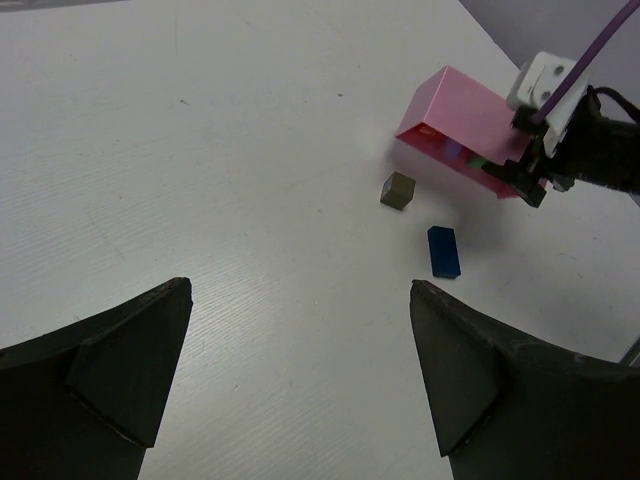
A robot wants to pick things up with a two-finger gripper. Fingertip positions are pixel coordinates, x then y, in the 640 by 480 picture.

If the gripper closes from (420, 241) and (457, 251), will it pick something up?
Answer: Yes

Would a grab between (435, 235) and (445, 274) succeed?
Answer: No

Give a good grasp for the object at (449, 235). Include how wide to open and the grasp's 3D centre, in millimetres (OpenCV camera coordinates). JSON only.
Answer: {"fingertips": [[436, 224], [446, 286]], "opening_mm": 79, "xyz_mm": [153, 12, 465]}

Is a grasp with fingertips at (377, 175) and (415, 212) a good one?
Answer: Yes

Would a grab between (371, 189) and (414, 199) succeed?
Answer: Yes

